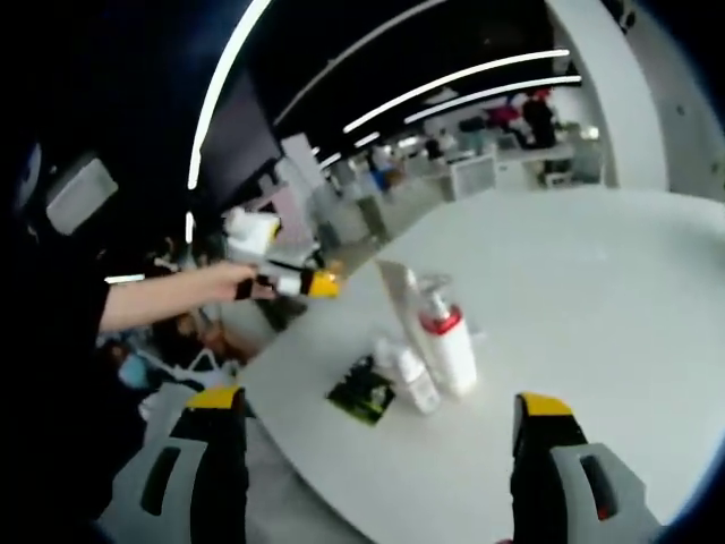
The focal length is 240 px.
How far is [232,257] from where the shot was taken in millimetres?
302

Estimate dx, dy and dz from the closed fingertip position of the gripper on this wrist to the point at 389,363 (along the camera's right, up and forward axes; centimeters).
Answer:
(0.2, -3.2, 13.0)

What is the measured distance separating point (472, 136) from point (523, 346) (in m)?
4.776

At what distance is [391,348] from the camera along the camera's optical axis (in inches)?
9.62

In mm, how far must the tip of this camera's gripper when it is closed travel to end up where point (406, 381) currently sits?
121

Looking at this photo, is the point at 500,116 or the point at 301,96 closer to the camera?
the point at 301,96

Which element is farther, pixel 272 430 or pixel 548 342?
pixel 272 430

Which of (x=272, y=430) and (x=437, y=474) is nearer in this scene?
(x=437, y=474)

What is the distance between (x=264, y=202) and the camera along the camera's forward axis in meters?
0.807

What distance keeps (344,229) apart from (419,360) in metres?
3.716

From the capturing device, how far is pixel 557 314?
0.302 meters

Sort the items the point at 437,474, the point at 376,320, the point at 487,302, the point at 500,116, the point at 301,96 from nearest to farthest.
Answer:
1. the point at 437,474
2. the point at 487,302
3. the point at 376,320
4. the point at 301,96
5. the point at 500,116

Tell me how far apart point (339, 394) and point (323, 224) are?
3784 mm

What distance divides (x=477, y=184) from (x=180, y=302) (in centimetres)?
196.2

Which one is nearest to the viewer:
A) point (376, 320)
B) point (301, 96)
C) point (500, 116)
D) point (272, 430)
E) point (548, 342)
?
point (548, 342)

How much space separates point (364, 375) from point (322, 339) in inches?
7.45

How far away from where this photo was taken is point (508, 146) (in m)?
3.389

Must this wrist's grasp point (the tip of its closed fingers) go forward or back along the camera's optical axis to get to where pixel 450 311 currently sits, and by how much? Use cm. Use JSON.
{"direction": "forward", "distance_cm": 10.4}

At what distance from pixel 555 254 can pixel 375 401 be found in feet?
1.561

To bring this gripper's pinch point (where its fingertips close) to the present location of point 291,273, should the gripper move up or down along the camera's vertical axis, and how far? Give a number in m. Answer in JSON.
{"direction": "up", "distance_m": 0.071}

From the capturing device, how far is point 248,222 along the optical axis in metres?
0.287

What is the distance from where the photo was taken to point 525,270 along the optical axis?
43.4 centimetres

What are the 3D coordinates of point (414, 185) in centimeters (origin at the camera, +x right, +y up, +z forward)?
(43.2, 115.4, 261.7)

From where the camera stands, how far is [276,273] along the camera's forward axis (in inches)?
12.96

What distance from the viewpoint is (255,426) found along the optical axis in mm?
357

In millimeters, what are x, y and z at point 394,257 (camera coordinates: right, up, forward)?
(58, 87, 782)

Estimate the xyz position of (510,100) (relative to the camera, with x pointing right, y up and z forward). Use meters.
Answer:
(2.425, 3.351, 2.900)
